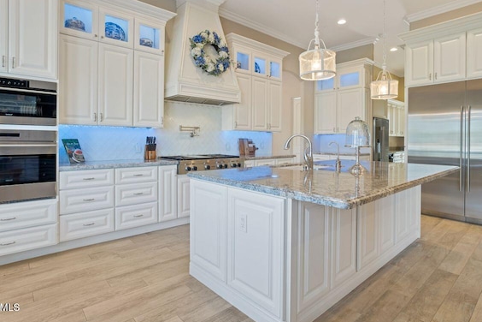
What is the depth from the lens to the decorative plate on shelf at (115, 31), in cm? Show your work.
Opposite edges: (105, 22), (126, 40)
Physical size parallel to the image plane ~ 35.1 cm
Size in the image = sqrt((126 - 105)**2 + (40 - 22)**2) = 28 px
Focal length ~ 270 px
Depth = focal length * physical size / size in the image = 270 * 35.1 / 28 = 338.5 cm
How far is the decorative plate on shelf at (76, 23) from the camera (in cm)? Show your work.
Opposite edges: (64, 21), (85, 25)
Physical size parallel to the image plane ~ 24.5 cm
Size in the image = sqrt((85 - 64)**2 + (25 - 21)**2) = 21 px
Depth = focal length * physical size / size in the image = 270 * 24.5 / 21 = 315.0 cm
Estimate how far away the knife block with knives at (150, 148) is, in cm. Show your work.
Opposite edges: (150, 136), (150, 161)
Physical size parallel to the image plane ~ 35.4 cm
Size in the image = 161 - 136 = 25 px
Depth = focal length * physical size / size in the image = 270 * 35.4 / 25 = 382.3 cm
